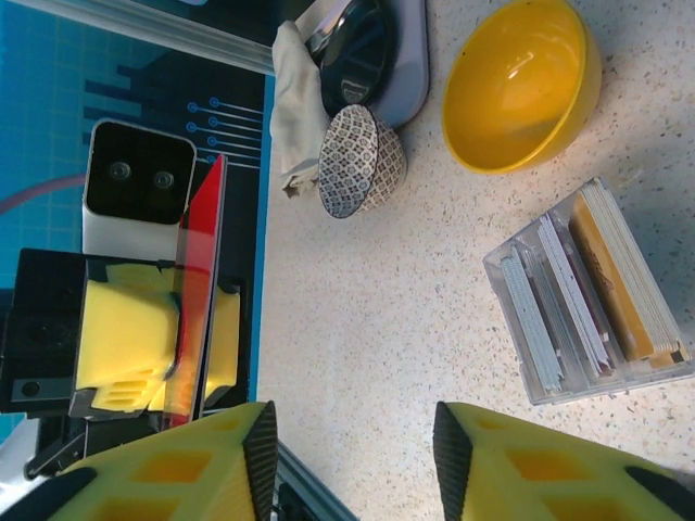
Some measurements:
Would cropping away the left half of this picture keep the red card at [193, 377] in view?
No
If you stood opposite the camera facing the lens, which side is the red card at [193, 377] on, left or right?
Right
